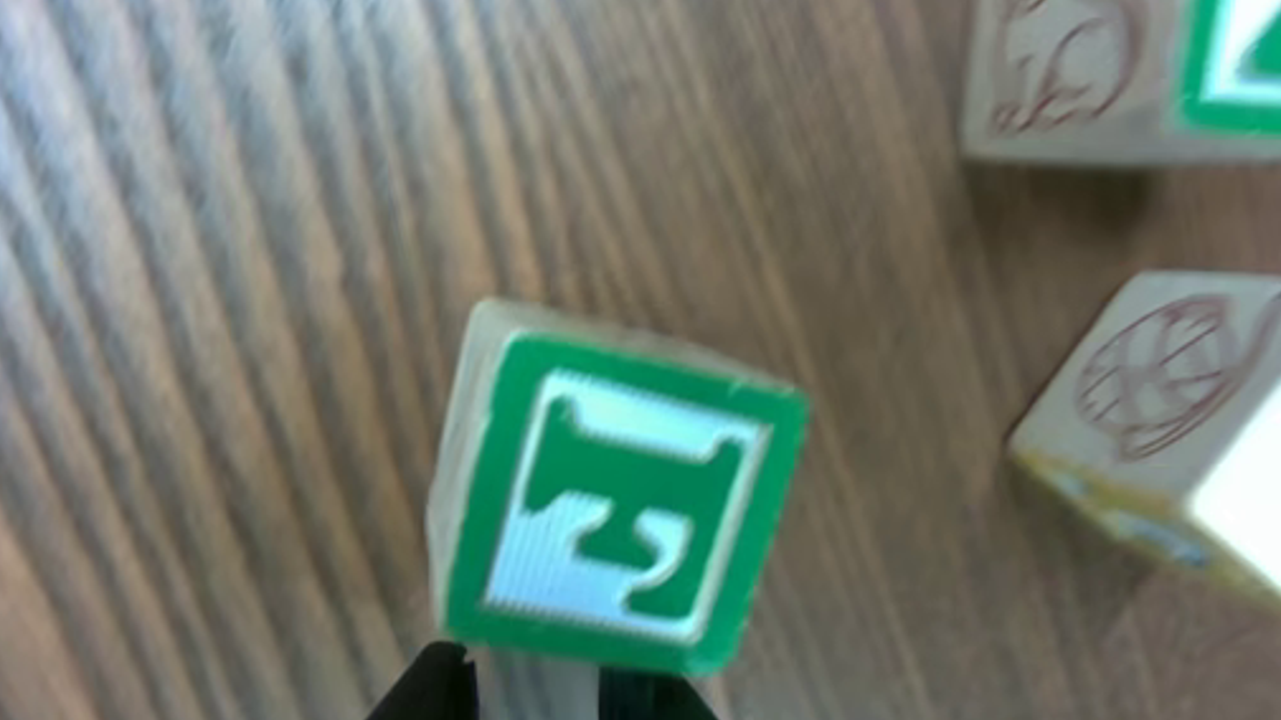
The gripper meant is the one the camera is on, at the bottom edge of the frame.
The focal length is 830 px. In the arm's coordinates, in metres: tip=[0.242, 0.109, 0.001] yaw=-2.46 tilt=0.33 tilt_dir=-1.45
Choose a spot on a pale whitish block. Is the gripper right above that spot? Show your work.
Pale whitish block: at (1190, 432)
Going straight down, the gripper lands at: (524, 625)
Gap right in the image ≈ 0.072 m
Gap up in the image ≈ 0.030 m
Image right, in the arm's axes = (cos(yaw), sin(yaw)) = (cos(-2.46), sin(-2.46)) = (-0.777, -0.630)
Image up, in the arm's axes = (-sin(yaw), cos(yaw)) = (0.630, -0.777)
Move = gap right × image right + gap up × image up = 0.072 × (-0.777, -0.630) + 0.030 × (0.630, -0.777) = (-0.037, -0.069) m
Goal = tip + move = (0.242, 0.109) + (-0.037, -0.069) = (0.205, 0.040) m
Distance to move = √((-0.037)² + (-0.069)²) = 0.078 m
Lined up (within 0.02 m)? 0.078 ≥ 0.02, so no
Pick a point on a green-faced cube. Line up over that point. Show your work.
Green-faced cube: at (620, 439)
Going straight down, the gripper lands at: (524, 625)
Gap right in the image ≈ 0.002 m
Gap up in the image ≈ 0.034 m
Image right, in the arm's axes = (cos(yaw), sin(yaw)) = (cos(-2.46), sin(-2.46)) = (-0.777, -0.630)
Image up, in the arm's axes = (-sin(yaw), cos(yaw)) = (0.630, -0.777)
Move = gap right × image right + gap up × image up = 0.002 × (-0.777, -0.630) + 0.034 × (0.630, -0.777) = (0.020, -0.028) m
Goal = tip + move = (0.242, 0.109) + (0.020, -0.028) = (0.262, 0.081) m
Distance to move = √(0.020² + (-0.028)²) = 0.034 m
Lined up before the move (within 0.02 m)? 0.034 ≥ 0.02, so no
